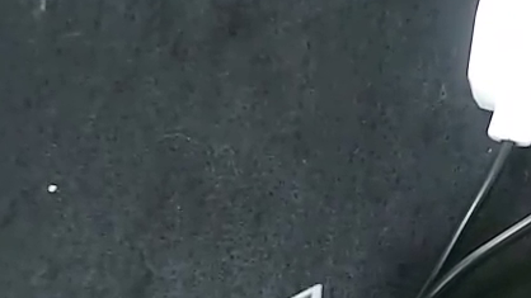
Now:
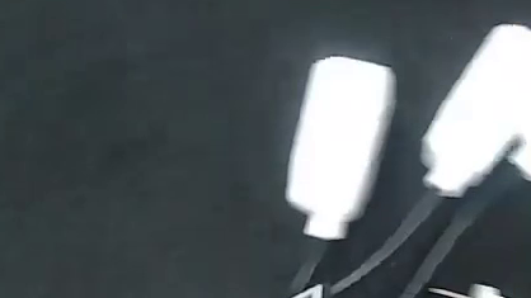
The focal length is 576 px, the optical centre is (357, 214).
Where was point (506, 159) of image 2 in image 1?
out of view
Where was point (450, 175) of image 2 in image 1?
out of view
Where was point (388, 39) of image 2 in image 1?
out of view
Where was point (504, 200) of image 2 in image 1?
out of view
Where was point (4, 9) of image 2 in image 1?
out of view
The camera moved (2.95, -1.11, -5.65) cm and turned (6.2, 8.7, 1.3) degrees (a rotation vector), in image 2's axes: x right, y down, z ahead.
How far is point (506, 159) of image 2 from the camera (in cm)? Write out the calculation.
Same point in image 1: out of view, so can't triangulate
Depth: about 20.2 cm
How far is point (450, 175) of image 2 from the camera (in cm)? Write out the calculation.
Same point in image 1: out of view, so can't triangulate
Depth: about 19.0 cm
